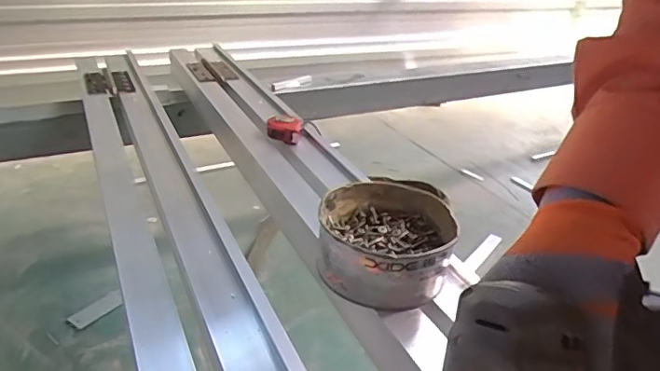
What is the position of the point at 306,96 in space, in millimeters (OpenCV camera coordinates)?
(-72, -270, 1609)

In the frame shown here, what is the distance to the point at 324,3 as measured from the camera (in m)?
2.810

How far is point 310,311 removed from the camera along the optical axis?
147.6 centimetres

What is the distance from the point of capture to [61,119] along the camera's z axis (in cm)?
121.3

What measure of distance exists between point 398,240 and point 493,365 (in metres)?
0.463

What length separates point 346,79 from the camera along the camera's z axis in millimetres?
1728

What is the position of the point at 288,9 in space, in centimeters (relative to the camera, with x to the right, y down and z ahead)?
(-21.8, -92.4, 278.5)

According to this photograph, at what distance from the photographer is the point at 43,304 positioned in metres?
1.440

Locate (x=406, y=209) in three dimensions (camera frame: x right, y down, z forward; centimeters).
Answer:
(10.3, 3.2, 71.0)

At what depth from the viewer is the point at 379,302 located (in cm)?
59.3

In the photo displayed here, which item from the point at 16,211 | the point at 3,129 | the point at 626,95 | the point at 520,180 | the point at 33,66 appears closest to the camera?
the point at 626,95

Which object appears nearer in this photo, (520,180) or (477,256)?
(477,256)

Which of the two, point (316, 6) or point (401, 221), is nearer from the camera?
point (401, 221)

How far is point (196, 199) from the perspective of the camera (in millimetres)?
810

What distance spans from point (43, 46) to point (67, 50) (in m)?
0.096

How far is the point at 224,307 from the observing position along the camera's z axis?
1.937ft

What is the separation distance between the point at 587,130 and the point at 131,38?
2350 mm

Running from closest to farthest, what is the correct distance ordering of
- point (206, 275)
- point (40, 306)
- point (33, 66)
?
point (206, 275), point (40, 306), point (33, 66)

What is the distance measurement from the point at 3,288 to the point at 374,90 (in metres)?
1.228

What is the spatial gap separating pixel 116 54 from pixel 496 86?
1625mm

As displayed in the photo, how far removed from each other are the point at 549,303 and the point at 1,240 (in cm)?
175.9

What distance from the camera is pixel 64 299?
4.785 ft

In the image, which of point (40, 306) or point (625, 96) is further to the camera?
point (40, 306)
